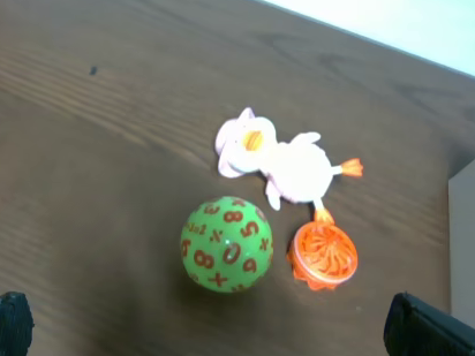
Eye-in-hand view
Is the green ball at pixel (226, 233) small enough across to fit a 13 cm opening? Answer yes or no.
yes
